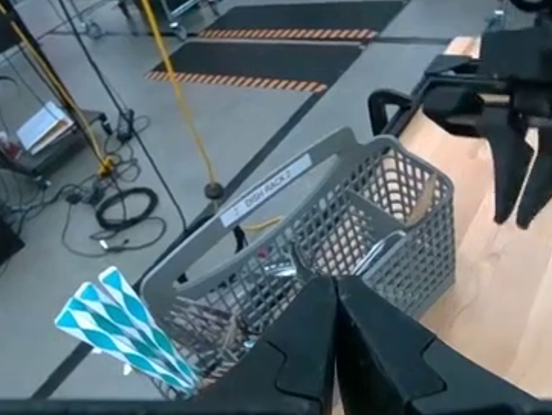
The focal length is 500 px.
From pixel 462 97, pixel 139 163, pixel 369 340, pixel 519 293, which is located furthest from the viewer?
pixel 139 163

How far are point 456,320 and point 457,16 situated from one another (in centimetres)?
276.3

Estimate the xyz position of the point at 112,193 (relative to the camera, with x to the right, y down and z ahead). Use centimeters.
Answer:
(-80.8, -6.7, 248.4)

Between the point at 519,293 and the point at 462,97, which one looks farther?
the point at 519,293

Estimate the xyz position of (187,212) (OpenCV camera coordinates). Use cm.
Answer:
(-38.8, 2.1, 220.1)

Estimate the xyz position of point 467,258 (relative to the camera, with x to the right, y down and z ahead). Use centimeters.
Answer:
(21.9, 5.8, 55.8)

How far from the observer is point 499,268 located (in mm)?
535

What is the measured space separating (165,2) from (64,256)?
2.228 metres

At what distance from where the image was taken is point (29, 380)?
68.64 inches

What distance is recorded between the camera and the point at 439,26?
2800mm

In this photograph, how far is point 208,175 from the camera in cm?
236.2

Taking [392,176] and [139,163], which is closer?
[392,176]

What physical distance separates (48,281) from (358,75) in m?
1.817

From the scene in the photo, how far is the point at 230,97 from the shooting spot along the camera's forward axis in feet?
9.471

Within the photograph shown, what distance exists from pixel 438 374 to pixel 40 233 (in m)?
2.636

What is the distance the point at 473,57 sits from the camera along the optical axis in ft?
2.740

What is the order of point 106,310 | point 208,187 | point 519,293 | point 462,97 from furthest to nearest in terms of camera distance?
point 208,187 → point 519,293 → point 462,97 → point 106,310

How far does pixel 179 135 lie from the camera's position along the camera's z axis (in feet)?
8.967

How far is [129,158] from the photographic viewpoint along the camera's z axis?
8.885ft

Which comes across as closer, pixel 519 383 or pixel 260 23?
pixel 519 383

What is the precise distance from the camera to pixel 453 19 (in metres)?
2.830

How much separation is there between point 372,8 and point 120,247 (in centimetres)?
226.0

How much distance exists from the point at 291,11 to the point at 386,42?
103.5cm
